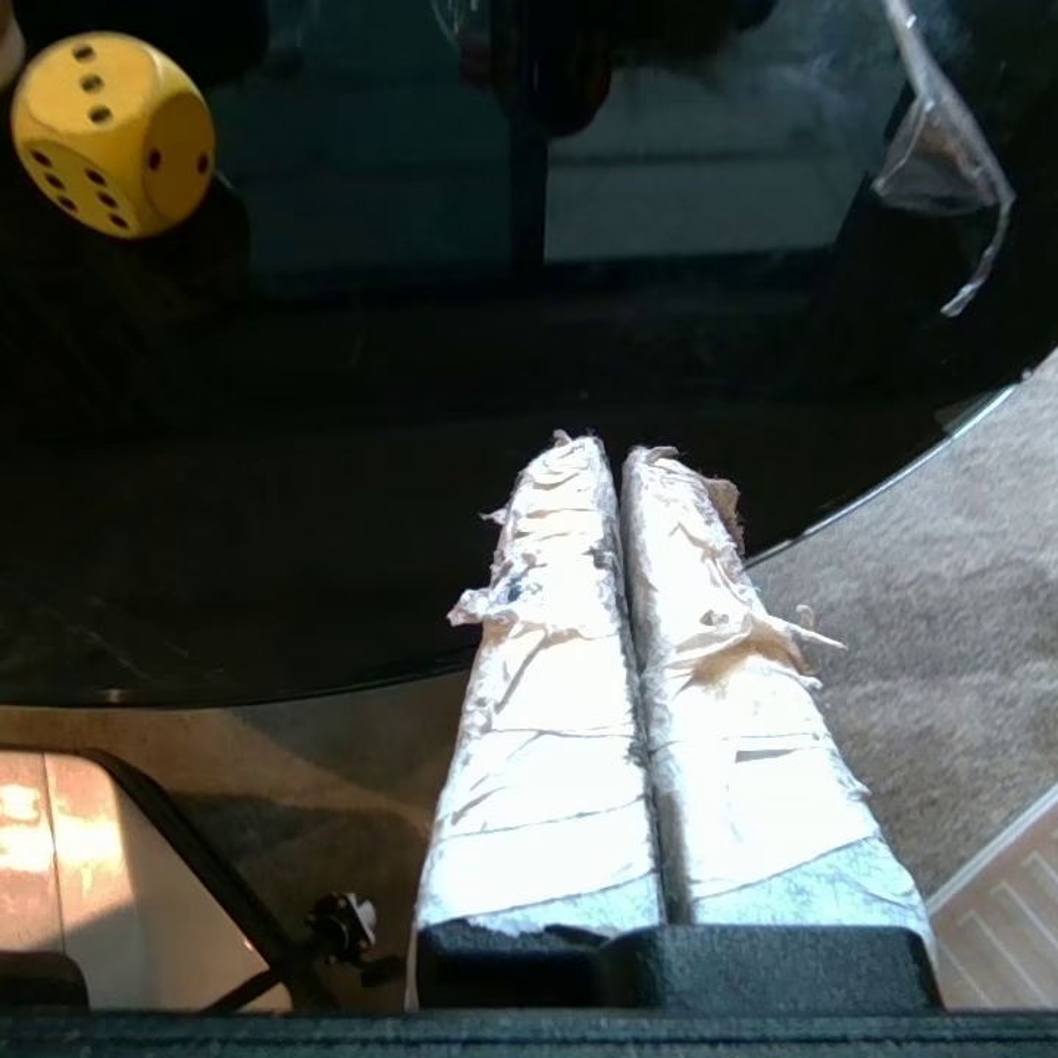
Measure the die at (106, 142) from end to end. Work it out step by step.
Real size: about 6.7 cm
Endpoints: (49, 200), (181, 68)
Apparent size = sqrt((181 - 49)^2 + (200 - 68)^2) = 187 px
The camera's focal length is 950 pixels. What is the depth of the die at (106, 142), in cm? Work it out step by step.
Depth = focal length * real size / apparent size = 950 * 6.7 / 187 = 34.0 cm
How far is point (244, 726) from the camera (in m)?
0.72
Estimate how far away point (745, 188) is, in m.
0.36
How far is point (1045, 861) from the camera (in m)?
0.67
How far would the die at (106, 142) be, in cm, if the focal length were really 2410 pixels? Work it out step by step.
Depth = focal length * real size / apparent size = 2410 * 6.7 / 187 = 86.3 cm
